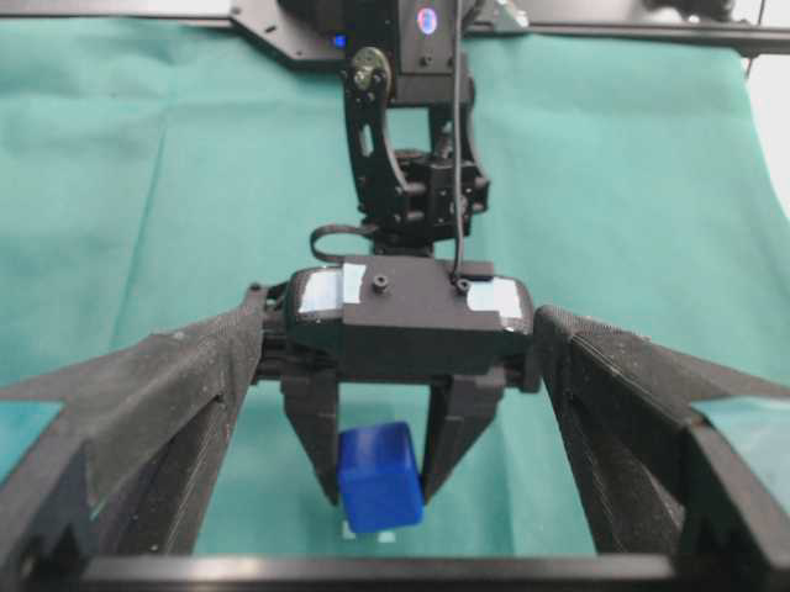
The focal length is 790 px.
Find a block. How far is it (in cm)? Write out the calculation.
Location: (380, 476)
Opposite edges: (370, 426), (386, 531)
Size in the image = sqrt((386 - 370)^2 + (531 - 426)^2) = 106 px
Real size ≈ 5.1 cm
Depth = focal length * real size / size in the image = 790 * 5.1 / 106 = 38.0 cm
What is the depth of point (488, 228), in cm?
55.3
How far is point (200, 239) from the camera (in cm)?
54.0
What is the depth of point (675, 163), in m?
0.598
